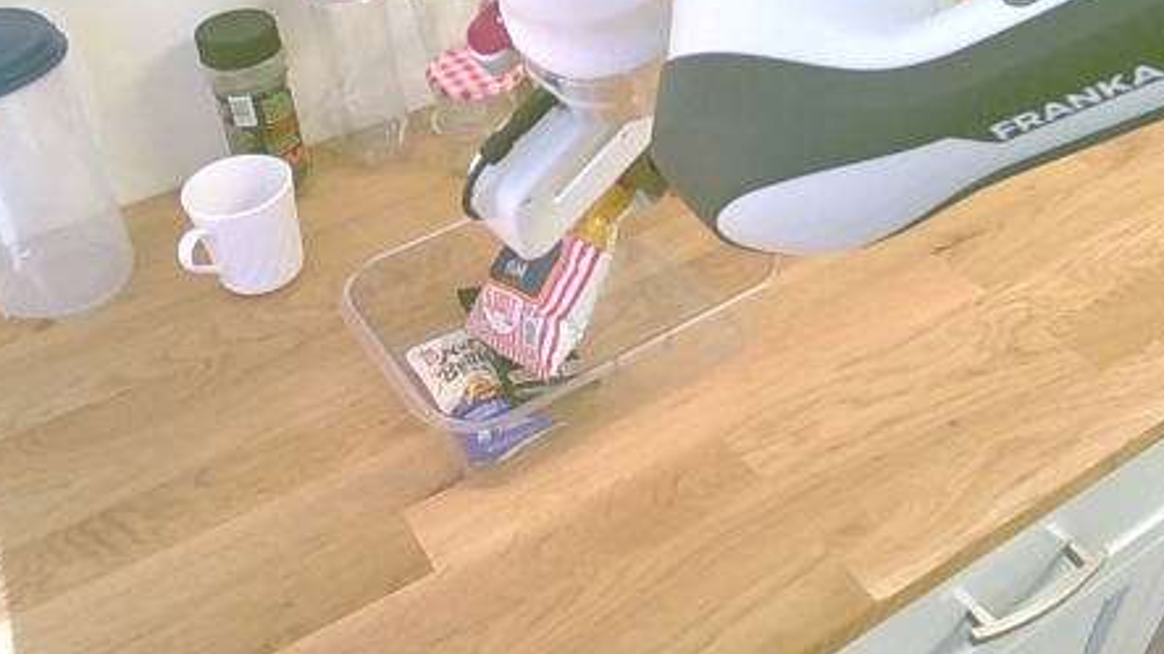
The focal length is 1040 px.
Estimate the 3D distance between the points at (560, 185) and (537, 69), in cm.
7.8
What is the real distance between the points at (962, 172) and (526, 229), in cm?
23.6
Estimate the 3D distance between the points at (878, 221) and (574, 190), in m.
0.21
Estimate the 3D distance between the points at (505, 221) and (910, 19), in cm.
23.1
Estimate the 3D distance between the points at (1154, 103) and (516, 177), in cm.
26.6
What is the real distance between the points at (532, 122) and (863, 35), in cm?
19.3
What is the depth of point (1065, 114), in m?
0.28
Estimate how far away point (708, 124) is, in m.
0.32
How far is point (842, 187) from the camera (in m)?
0.31
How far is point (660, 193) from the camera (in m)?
0.63
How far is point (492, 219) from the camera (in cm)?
50.5
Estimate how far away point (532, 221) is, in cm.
50.1
